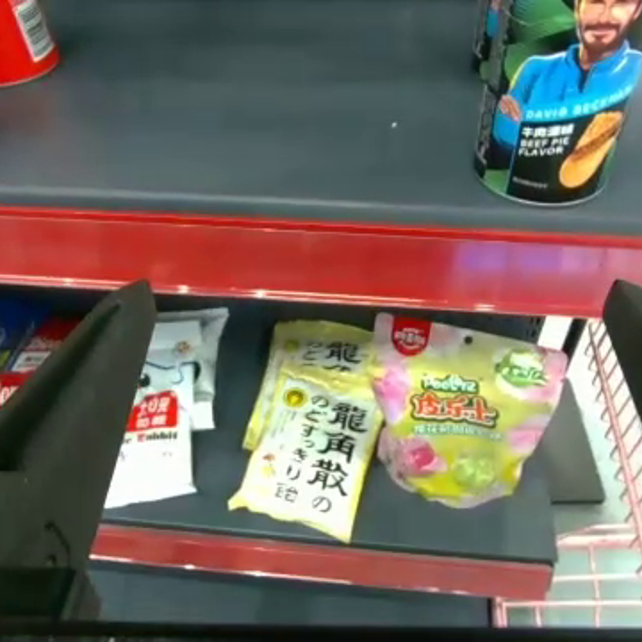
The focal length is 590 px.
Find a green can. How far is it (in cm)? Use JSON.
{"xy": [573, 43], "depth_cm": 22.0}
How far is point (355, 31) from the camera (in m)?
0.432
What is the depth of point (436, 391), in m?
0.535
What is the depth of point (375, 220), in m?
0.276
